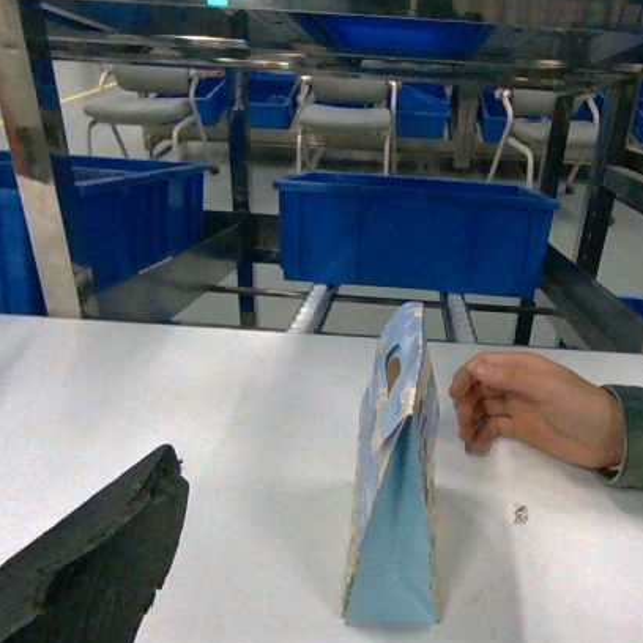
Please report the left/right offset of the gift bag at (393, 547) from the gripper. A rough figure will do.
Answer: 1 centimetre left
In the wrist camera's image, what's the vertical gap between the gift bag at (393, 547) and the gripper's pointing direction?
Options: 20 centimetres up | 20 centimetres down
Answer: 20 centimetres down
